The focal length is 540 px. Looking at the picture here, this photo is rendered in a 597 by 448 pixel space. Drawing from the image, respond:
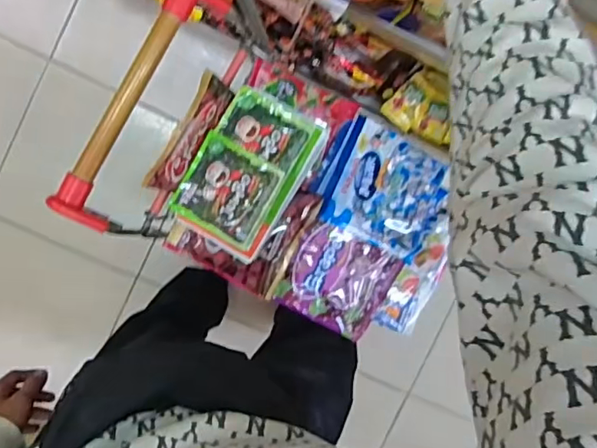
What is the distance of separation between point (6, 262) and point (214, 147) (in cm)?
86.4

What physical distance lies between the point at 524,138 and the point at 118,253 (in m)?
1.19

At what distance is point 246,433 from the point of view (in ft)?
1.50

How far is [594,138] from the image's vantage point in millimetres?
331

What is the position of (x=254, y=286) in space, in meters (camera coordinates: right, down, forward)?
(-0.063, 0.089, 0.770)

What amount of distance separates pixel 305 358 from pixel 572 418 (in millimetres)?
599

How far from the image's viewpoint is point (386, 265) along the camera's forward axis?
796 millimetres

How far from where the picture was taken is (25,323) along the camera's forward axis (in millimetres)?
1338

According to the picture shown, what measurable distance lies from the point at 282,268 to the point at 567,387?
1.765 ft

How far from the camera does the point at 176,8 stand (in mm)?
680

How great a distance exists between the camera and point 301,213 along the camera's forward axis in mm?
763

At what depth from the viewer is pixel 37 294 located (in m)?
1.34

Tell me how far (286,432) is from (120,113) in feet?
1.46

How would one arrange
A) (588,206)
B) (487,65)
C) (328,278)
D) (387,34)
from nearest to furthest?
(588,206)
(487,65)
(328,278)
(387,34)

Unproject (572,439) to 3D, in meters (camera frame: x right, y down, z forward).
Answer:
(0.121, 0.095, 0.239)

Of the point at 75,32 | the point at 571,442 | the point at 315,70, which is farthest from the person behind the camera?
the point at 75,32

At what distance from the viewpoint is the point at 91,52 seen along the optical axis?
1.37m

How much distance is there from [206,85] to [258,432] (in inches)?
16.48

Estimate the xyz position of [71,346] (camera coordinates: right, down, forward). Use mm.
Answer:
(-563, 304, 1348)

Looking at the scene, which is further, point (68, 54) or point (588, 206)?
point (68, 54)

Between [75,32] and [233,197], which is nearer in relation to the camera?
[233,197]

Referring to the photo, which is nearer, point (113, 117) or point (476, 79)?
point (476, 79)

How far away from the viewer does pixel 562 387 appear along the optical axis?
25.8 centimetres
